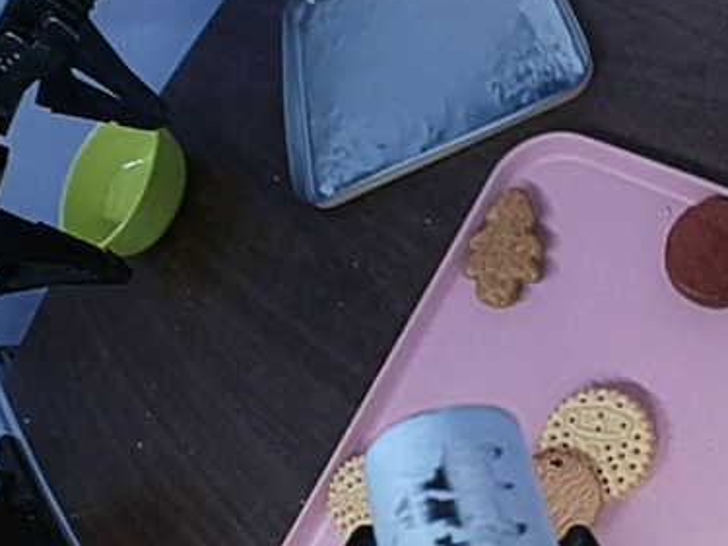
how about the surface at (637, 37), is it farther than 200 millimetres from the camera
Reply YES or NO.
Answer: YES
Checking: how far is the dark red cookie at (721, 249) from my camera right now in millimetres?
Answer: 234
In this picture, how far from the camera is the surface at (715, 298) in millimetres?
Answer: 231
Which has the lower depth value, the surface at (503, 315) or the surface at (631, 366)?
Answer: surface at (631, 366)
